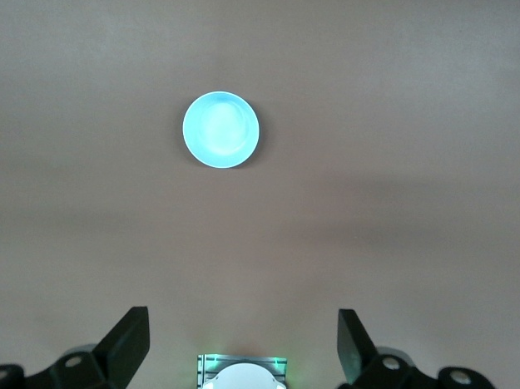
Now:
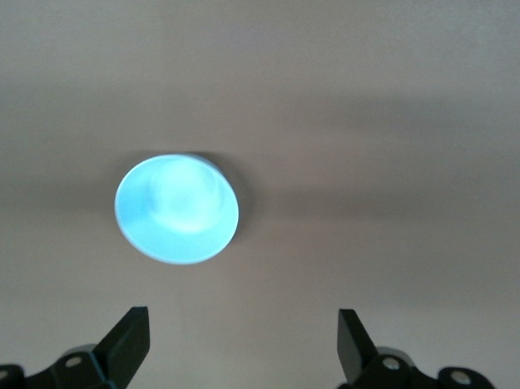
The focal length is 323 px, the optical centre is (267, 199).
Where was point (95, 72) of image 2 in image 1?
[176, 45]
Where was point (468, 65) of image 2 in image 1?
[398, 47]
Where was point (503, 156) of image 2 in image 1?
[427, 106]
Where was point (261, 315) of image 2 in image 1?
[269, 224]
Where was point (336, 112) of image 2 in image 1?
[320, 74]
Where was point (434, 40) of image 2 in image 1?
[377, 31]
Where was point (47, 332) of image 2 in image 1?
[113, 235]
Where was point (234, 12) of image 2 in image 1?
[260, 12]
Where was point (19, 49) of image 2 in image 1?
[134, 30]
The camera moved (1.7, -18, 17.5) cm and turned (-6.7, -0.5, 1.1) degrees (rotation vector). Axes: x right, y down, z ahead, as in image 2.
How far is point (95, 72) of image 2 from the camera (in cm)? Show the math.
In image 1: (176, 45)
Lens distortion: small
Corrected for the turn = (176, 45) rotated by (6.7, 0.5, -1.1) degrees = (170, -2)
Disparity in x = 170 - 95 = 75 px
Pixels from centre = 170 - 267 = -97 px
Depth = (focal length * move right - pixels from centre * move ahead) / disparity = (323 * 1.7 - (-97) * 17.5) / 75 = (549.1 - (-1697.5)) / 75 = 2246.6 / 75 = 30.0 cm
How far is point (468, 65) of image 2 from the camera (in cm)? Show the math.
In image 1: (398, 47)
Lens distortion: small
Corrected for the turn = (398, 47) rotated by (6.7, 0.5, -1.1) degrees = (407, -6)
Disparity in y = -6 - 65 = -71 px
Pixels from centre = -6 - 199 = -205 px
Depth = (focal length * move down - pixels from centre * move ahead) / disparity = (323 * (-18) - (-205) * 17.5) / (-71) = (-5814 - (-3587.5)) / (-71) = -2226.5 / (-71) = 31.4 cm
